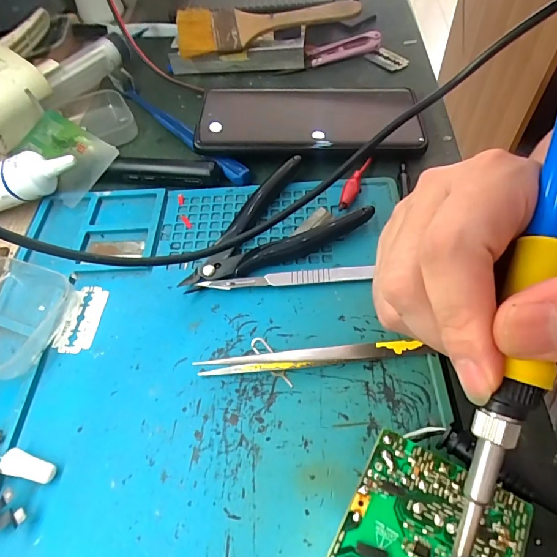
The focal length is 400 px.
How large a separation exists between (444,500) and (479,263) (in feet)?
0.298

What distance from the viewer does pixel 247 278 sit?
0.758 feet

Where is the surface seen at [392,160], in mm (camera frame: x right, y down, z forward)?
(81, -84, 282)

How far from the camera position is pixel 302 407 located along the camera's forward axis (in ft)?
0.632

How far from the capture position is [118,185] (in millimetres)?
293

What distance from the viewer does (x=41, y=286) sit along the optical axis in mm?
238

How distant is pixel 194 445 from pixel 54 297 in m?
0.123

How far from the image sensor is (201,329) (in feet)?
0.725

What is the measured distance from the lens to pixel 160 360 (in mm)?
211

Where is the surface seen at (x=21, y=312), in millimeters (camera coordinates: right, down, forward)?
(-149, 20, 231)

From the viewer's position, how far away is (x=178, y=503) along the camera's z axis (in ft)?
0.571

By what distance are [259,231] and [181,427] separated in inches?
4.43

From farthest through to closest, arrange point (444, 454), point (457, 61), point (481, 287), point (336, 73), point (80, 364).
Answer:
point (457, 61)
point (336, 73)
point (80, 364)
point (444, 454)
point (481, 287)

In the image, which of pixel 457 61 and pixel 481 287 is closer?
pixel 481 287

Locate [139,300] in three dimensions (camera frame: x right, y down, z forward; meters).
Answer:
(-0.082, 0.013, 0.235)

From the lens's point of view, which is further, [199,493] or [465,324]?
[199,493]

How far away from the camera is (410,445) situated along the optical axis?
0.515 feet

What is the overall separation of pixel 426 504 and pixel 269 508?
0.213 feet

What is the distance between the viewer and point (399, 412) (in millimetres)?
188

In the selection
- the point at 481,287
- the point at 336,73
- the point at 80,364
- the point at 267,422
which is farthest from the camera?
the point at 336,73

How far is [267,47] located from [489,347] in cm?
33.8

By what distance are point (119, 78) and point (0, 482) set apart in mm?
322

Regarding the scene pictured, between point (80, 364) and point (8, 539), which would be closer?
point (8, 539)
